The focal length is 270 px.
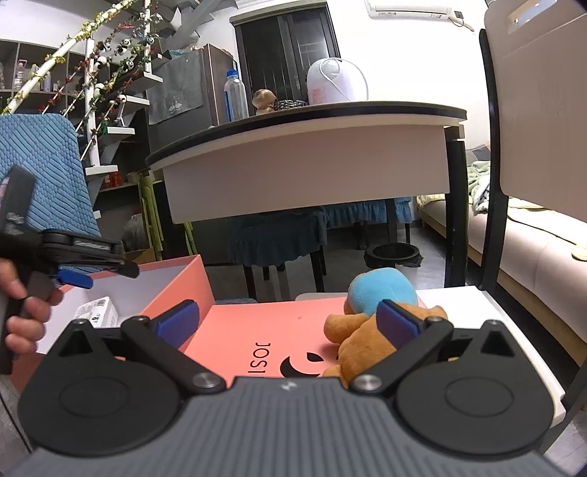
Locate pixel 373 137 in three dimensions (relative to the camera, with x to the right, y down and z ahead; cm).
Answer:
(17.3, -20.0, 50.3)

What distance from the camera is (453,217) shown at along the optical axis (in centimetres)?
53.6

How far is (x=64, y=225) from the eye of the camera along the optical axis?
0.456m

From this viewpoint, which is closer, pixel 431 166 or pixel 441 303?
pixel 441 303

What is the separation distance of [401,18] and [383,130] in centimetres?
229.5

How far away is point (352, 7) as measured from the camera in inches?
69.76

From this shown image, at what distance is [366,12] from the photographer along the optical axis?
1.762 metres

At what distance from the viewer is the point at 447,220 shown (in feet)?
1.872

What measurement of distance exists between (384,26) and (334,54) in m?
0.564

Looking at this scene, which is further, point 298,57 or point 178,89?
point 298,57

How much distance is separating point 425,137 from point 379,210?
4.395 feet

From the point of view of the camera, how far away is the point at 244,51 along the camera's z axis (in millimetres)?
2145

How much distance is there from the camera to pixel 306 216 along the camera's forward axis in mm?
1208

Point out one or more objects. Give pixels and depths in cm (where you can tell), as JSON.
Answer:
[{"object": "pink lid", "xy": [264, 330], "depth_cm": 35.7}, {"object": "bottle", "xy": [235, 95], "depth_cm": 68.1}, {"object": "dark-topped table", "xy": [312, 147], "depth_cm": 53.0}, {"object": "sofa", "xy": [532, 239]}]

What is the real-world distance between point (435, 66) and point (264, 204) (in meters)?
2.297

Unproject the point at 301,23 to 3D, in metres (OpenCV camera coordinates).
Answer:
(0.142, -2.020, 2.002)

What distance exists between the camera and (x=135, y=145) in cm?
214.3

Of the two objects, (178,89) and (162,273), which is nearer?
(162,273)
